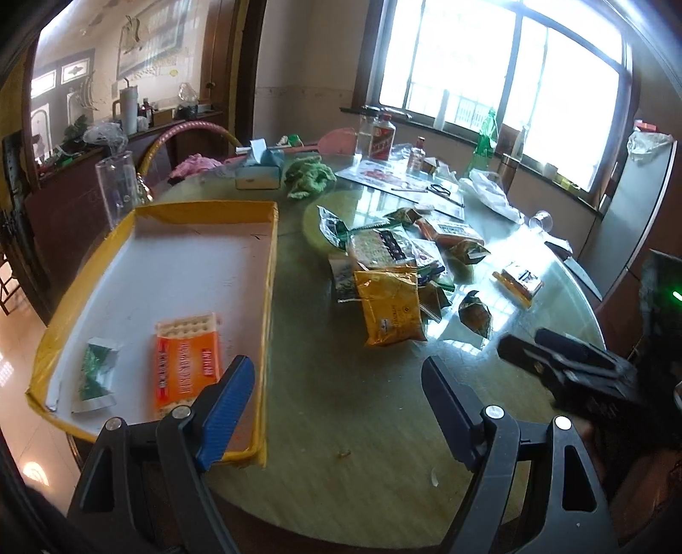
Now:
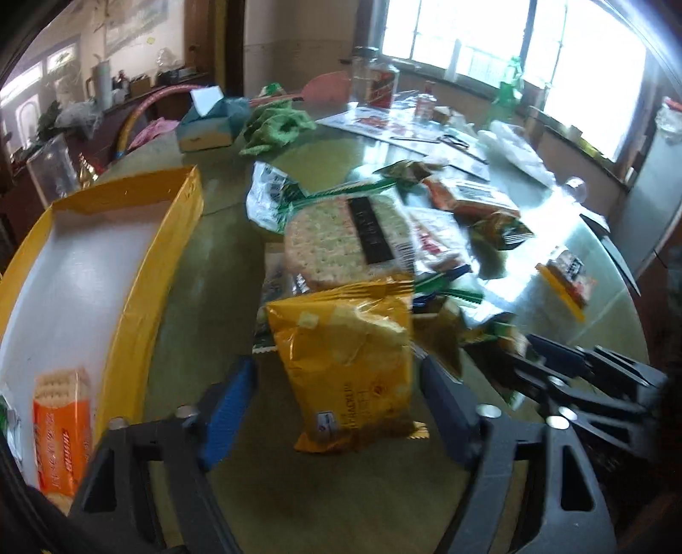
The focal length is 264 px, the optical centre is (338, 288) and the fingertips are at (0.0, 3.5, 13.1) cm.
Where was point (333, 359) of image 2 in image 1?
[386, 294]
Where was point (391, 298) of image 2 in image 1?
[407, 273]
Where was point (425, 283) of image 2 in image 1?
[421, 269]
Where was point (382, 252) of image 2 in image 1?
[400, 255]
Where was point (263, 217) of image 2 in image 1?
[330, 239]
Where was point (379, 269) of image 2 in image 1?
[400, 262]
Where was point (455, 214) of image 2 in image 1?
[436, 242]
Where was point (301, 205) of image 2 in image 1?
[352, 233]
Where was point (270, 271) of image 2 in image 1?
[337, 268]
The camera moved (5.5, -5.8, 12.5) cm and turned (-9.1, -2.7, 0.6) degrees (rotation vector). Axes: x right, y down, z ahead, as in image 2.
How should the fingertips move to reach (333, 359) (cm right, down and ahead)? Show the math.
Same point in image 1: (386, 294)
Lens distortion: small
Corrected for the turn = (386, 294) rotated by (9.1, 2.7, -0.6) degrees = (399, 251)
Shift in y = 251 - 359 = -108 px
Pixels from centre = 251 - 288 = -37 px
Depth = (focal length * move down - pixels from centre * move ahead) / shift = (264 * (-5.8) - (-37) * 12.5) / (-108) = (-1531.2 - (-462.5)) / (-108) = -1068.7 / (-108) = 9.9 cm
Right of the camera = (x - centre x) * depth / focal length = (333 - 338) * 9.9 / 264 = -0.2 cm
Down from the camera = (y - centre y) * depth / focal length = (359 - 288) * 9.9 / 264 = 2.7 cm
From the fingertips = (right, down, depth) - fingertips = (-0.2, 2.7, 9.9) - (0.0, 3.5, 13.1) = (-0.2, -0.8, -3.2) cm
Between the fingers? maybe
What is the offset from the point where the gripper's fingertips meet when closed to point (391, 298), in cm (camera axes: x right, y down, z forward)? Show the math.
Same point in image 1: (407, 273)
Lens distortion: small
Corrected for the turn = (407, 273) rotated by (9.1, 2.7, -0.6) degrees = (422, 229)
Shift in y = 229 - 298 = -69 px
Pixels from centre = 229 - 288 = -59 px
Depth = (focal length * move down - pixels from centre * move ahead) / shift = (264 * (-5.8) - (-59) * 12.5) / (-69) = (-1531.2 - (-737.5)) / (-69) = -793.7 / (-69) = 11.5 cm
Right of the camera = (x - centre x) * depth / focal length = (391 - 338) * 11.5 / 264 = 2.3 cm
Down from the camera = (y - centre y) * depth / focal length = (298 - 288) * 11.5 / 264 = 0.4 cm
From the fingertips = (right, down, depth) - fingertips = (2.3, 0.4, 11.5) - (0.0, 3.5, 13.1) = (2.3, -3.1, -1.6) cm
Between the fingers? no
